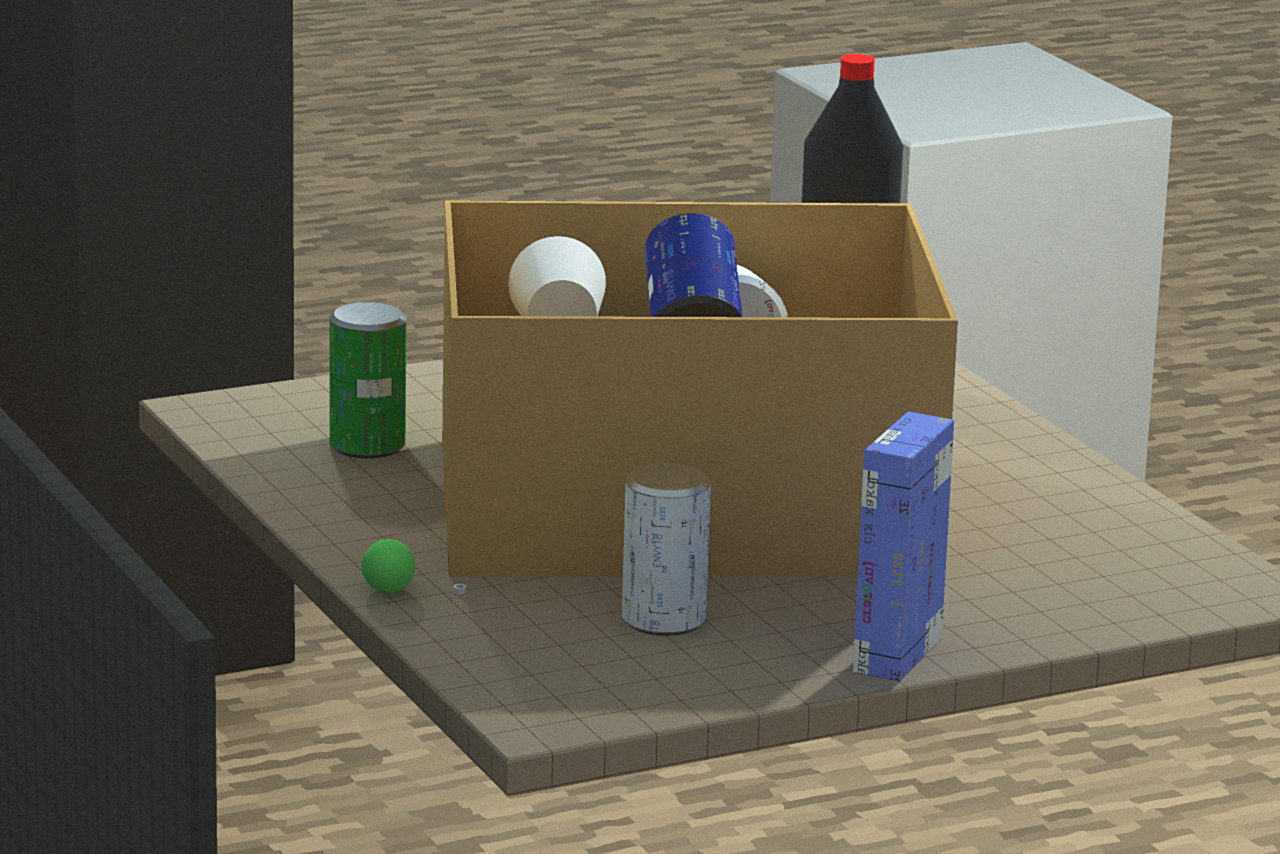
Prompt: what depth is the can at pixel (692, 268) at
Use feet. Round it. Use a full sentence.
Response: The camera is separated from the can at pixel (692, 268) by 11 ft.

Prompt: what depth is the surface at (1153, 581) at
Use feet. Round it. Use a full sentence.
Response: The camera is separated from the surface at (1153, 581) by 11 ft.

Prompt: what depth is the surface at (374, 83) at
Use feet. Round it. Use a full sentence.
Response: The camera is separated from the surface at (374, 83) by 24 ft.

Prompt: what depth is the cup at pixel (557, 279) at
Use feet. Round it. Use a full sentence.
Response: The camera is separated from the cup at pixel (557, 279) by 11 ft.

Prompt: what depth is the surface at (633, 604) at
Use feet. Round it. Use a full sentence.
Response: The camera is separated from the surface at (633, 604) by 11 ft.

